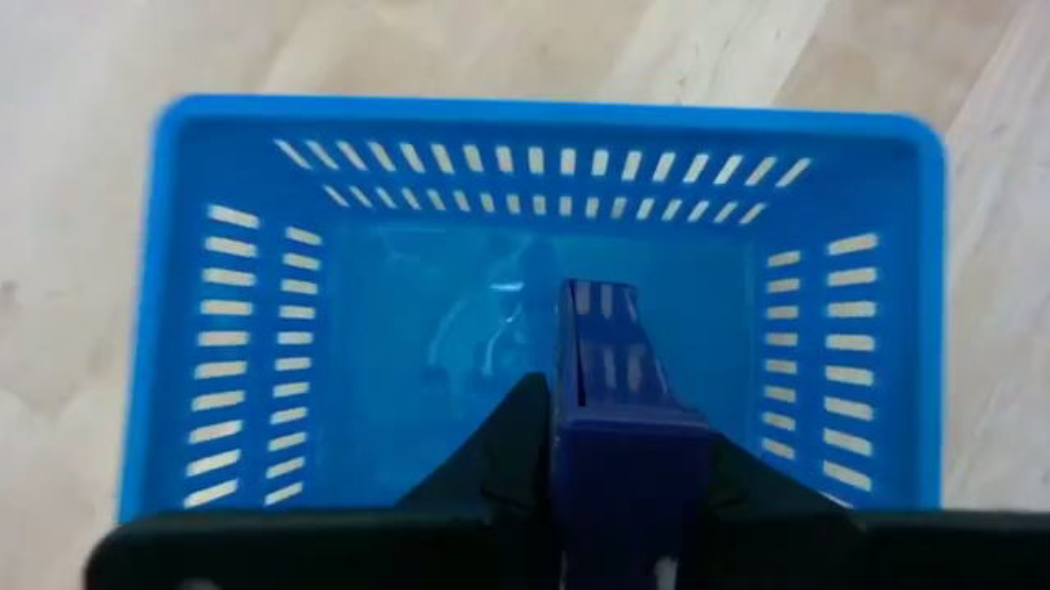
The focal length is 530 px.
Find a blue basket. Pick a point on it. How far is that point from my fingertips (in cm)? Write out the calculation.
Where the fingertips would meet: at (578, 393), depth: about 11.0 cm
Blue basket: at (378, 226), depth: about 15.9 cm
Ahead = object depth - fingertip depth = 15.9 - 11.0 = 4.9 cm
Right of the fingertips: about -5.5 cm
Down from the fingertips: about -4.1 cm
Straight-line distance = sqrt(ahead^2 + right^2 + down^2) = sqrt(4.9^2 + (-5.5)^2 + (-4.1)^2) = 8.4 cm
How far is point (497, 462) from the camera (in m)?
0.069
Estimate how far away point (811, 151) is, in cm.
10.7
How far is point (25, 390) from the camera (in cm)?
16.7
